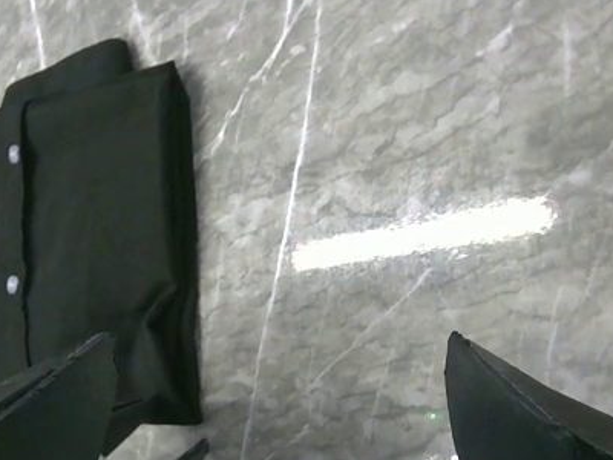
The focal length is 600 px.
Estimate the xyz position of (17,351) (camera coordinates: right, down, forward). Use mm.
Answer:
(-196, 83, 399)

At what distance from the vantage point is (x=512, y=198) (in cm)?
24.9

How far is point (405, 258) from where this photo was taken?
0.909ft

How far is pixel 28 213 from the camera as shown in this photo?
39.8cm

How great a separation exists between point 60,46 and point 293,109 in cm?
22.8

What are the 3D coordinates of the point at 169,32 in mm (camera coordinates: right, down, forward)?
(-84, -120, 377)

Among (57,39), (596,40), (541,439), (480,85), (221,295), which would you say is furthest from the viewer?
(57,39)

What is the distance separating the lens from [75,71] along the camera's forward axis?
0.402m

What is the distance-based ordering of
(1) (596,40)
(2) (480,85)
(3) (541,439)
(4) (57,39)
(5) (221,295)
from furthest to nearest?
(4) (57,39)
(5) (221,295)
(2) (480,85)
(1) (596,40)
(3) (541,439)

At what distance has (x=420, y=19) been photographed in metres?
0.277

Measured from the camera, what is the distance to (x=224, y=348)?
13.46 inches

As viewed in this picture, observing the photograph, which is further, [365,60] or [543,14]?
[365,60]

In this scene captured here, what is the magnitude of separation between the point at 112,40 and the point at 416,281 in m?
0.255

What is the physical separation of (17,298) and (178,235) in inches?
5.32

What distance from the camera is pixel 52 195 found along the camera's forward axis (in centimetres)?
38.7

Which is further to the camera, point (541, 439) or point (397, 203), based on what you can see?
point (397, 203)

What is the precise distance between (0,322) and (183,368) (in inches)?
6.13

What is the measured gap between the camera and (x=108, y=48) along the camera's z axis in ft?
1.281

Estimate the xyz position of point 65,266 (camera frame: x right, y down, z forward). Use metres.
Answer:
(-0.153, 0.023, 0.377)

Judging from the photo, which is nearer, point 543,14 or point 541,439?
point 541,439

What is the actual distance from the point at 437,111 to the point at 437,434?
0.144 metres

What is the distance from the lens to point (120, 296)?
1.189 ft

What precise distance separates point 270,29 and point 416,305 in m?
0.166
